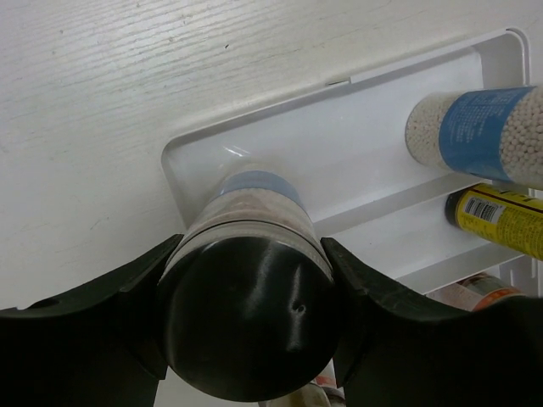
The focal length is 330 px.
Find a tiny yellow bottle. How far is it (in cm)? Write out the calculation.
Pixel: (506, 218)
Edges: (490, 241), (509, 191)
Span in the image = sqrt((509 - 490)^2 + (241 - 191)^2) = 53 px
Actual span: about 4.0 cm
Distance = focal length * actual span / span in the image = 330 * 4.0 / 53 = 24.9 cm
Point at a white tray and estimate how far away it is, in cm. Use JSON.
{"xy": [336, 136], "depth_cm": 25.8}
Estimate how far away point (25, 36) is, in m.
0.205
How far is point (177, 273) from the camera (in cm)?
9.4
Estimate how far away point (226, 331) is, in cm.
9.3
